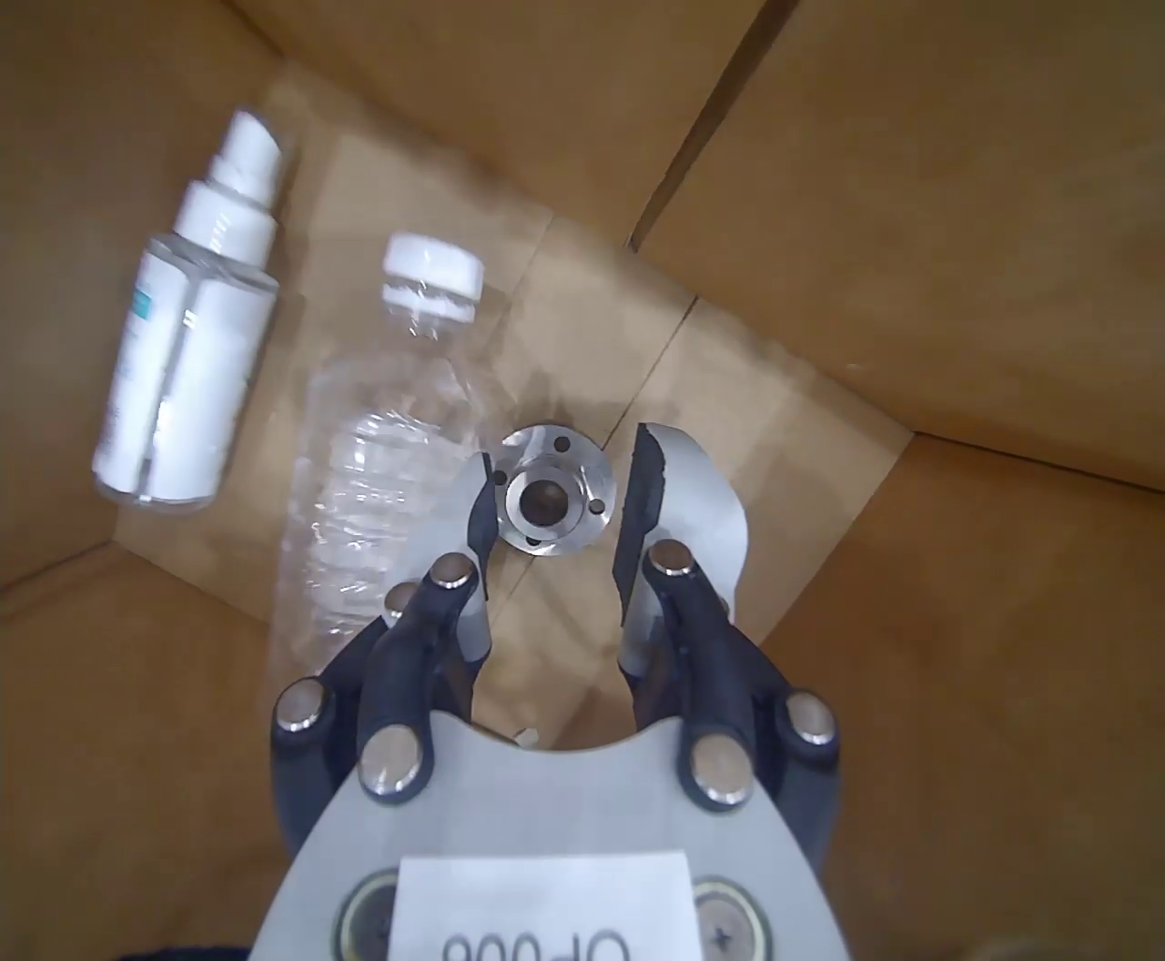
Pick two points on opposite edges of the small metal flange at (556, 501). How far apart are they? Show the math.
Real size ~ 5.4 cm
Opposite edges: (548, 424), (562, 553)
Size in pixels = sqrt((562 - 548)**2 + (553 - 424)**2) = 130 px
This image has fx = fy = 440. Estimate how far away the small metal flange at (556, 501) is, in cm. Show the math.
Distance from the camera = focal length * real size / size in pixels = 440 * 5.4 / 130 = 18.3 cm
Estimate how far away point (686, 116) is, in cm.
7.6
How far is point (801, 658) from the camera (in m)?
0.176
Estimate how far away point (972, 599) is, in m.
0.126
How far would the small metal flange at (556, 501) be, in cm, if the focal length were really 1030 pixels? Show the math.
Distance from the camera = focal length * real size / size in pixels = 1030 * 5.4 / 130 = 42.8 cm
